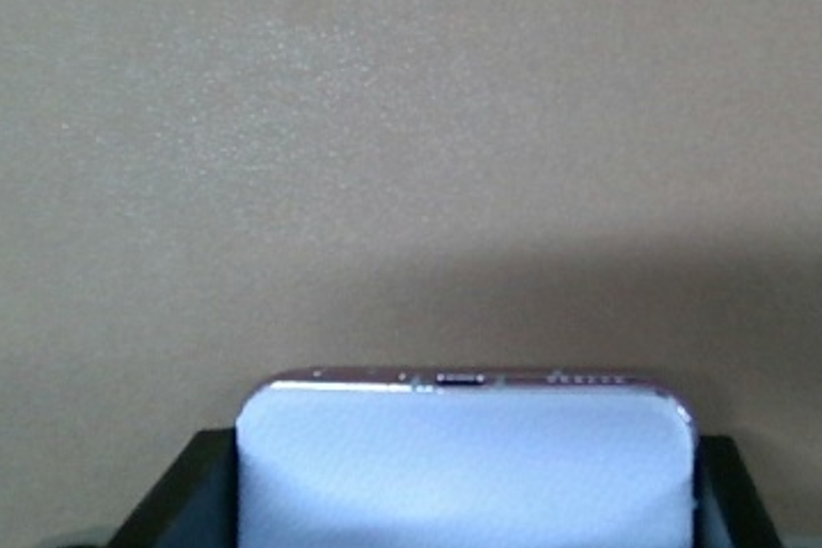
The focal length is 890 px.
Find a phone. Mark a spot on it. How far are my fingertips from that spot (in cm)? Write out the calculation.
Where the fingertips would meet: pixel (474, 468), depth: about 16.4 cm
Phone: pixel (452, 530), depth: about 13.8 cm
Ahead = object depth - fingertip depth = 13.8 - 16.4 = -2.6 cm
Right of the fingertips: about -0.2 cm
Down from the fingertips: about 0.0 cm
Straight-line distance = sqrt(ahead^2 + right^2 + down^2) = sqrt((-2.6)^2 + (-0.2)^2 + 0.0^2) = 2.6 cm
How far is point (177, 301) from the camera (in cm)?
16.2
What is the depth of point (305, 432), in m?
0.140
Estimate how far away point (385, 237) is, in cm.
16.1
